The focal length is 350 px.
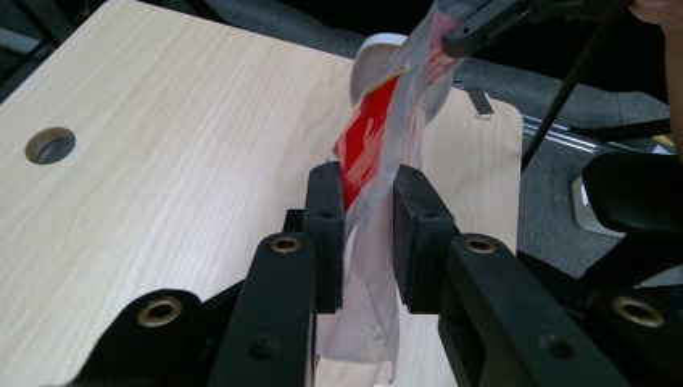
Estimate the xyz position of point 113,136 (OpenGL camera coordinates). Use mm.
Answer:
(-257, 65, -392)

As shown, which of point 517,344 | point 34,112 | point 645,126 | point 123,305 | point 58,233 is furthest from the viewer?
point 645,126

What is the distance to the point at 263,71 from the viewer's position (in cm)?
45.4

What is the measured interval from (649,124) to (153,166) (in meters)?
1.43

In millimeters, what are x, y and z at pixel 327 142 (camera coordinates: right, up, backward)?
(-16, 60, -412)

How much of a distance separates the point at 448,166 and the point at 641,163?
0.19 m

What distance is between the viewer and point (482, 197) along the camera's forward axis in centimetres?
39.5

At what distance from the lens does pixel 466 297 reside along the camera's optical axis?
0.07 m

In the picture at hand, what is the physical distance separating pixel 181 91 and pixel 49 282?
24.6 cm

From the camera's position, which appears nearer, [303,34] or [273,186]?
[273,186]

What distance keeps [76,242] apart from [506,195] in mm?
452

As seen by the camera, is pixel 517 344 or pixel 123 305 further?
pixel 123 305

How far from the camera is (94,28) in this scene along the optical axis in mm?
465

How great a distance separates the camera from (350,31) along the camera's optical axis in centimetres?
135.7

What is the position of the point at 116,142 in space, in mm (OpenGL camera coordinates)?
(-251, 57, -389)

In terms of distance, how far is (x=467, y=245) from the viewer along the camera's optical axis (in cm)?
7.6

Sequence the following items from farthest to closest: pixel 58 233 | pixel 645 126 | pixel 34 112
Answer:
pixel 645 126
pixel 34 112
pixel 58 233

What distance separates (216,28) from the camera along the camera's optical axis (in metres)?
0.48

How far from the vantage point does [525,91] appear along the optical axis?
4.382ft

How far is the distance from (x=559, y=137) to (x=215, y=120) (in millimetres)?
1240

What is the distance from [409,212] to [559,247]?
46.52 inches

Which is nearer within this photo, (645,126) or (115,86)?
(115,86)

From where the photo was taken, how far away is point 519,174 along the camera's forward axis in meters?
0.41
